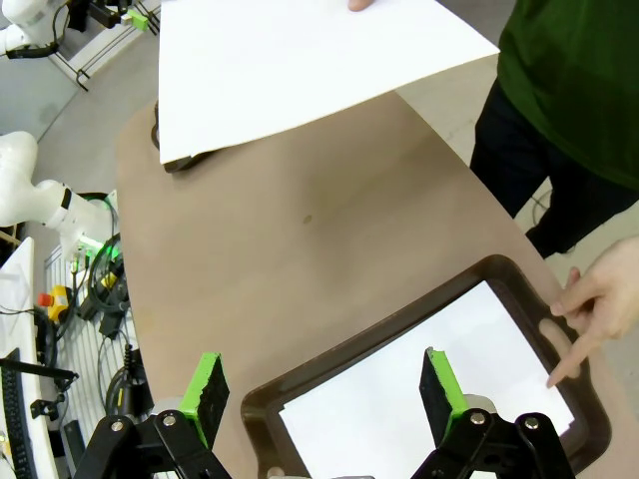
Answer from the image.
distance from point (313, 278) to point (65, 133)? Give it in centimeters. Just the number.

414.5

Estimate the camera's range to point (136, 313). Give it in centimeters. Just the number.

57.8

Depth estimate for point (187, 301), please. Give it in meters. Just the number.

0.549

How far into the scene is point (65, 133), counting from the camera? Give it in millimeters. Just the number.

3162

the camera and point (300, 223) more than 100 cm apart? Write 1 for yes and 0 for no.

0

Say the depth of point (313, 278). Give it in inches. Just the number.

19.4

